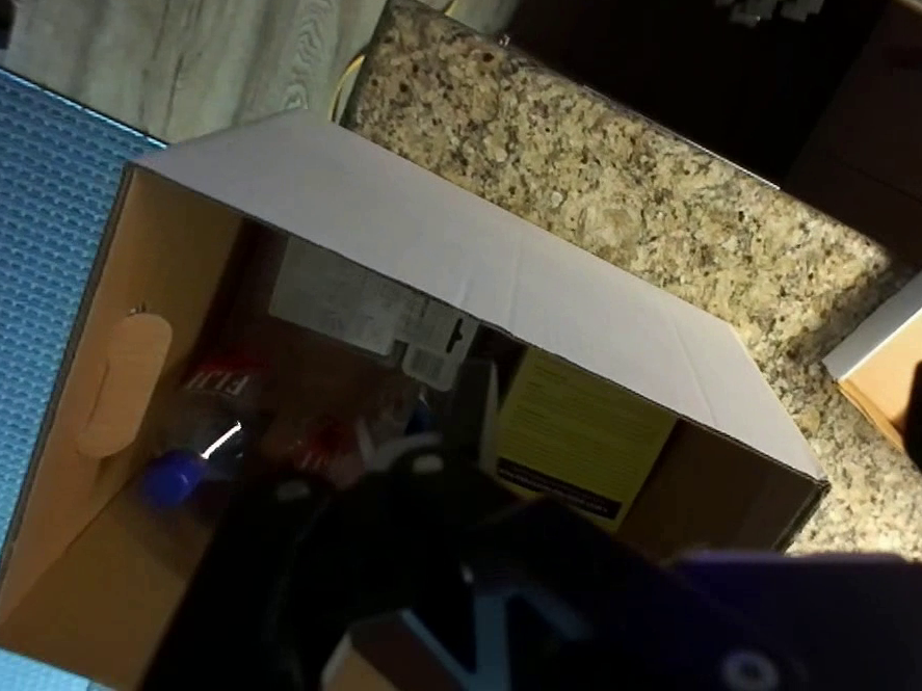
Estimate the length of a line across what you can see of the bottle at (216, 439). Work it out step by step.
Actual size ≈ 5.8 cm
Endpoints: (168, 417), (244, 452)
Size in pixels = √((244 - 168)² + (452 - 417)²) = 84 px
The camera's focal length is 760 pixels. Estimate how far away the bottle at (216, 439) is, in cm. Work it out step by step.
Distance = focal length × actual size / size in pixels = 760 × 5.8 / 84 = 52.5 cm
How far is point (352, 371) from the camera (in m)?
0.63
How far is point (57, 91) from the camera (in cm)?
140.0
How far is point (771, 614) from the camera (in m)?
0.09
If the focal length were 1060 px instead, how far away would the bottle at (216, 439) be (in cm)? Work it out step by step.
Distance = focal length × actual size / size in pixels = 1060 × 5.8 / 84 = 73.2 cm
